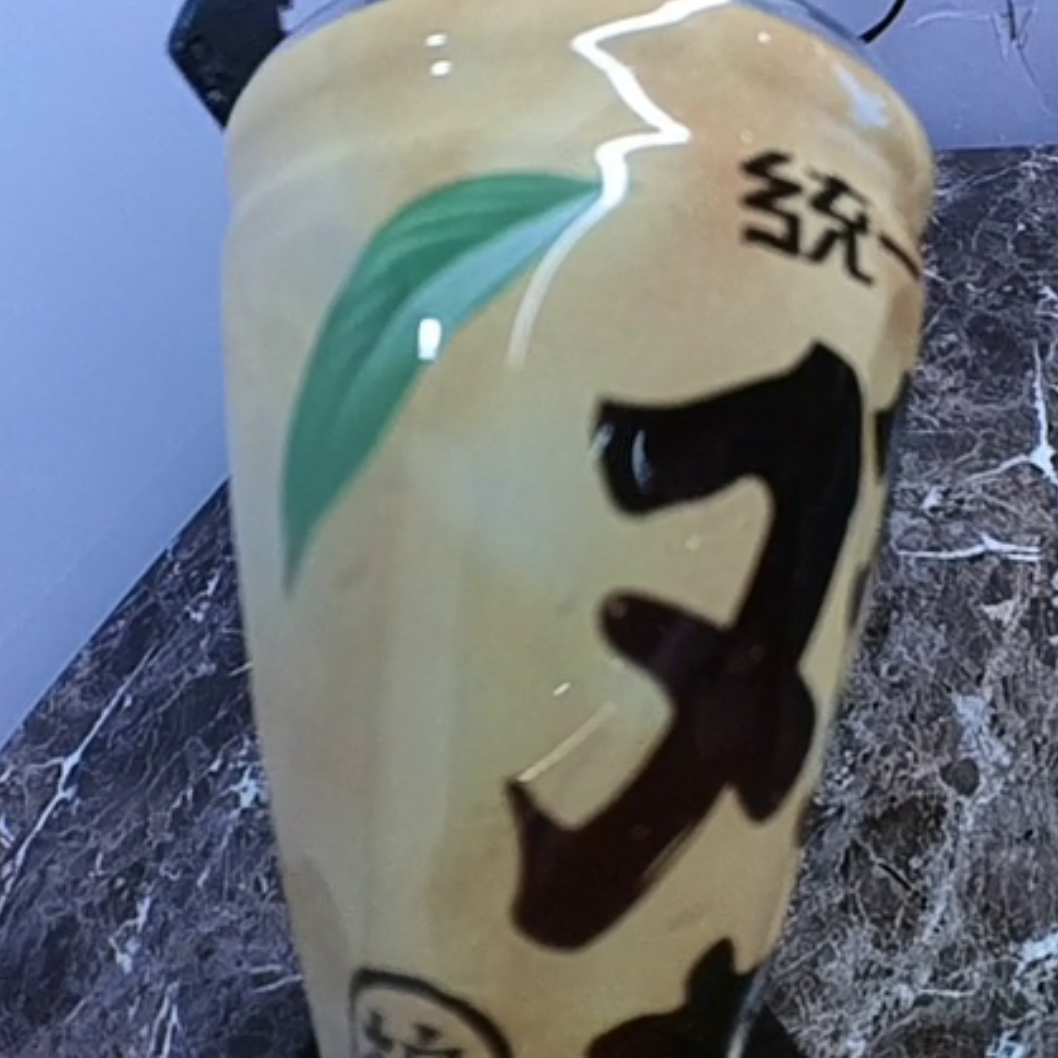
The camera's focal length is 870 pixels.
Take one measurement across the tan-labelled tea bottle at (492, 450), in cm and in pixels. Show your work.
Physical size: about 4.9 cm
Edge pixels: (234, 450), (884, 450)
Apparent size = 884 - 234 = 650 px
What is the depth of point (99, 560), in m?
0.630
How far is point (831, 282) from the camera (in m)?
0.058
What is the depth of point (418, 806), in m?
0.055
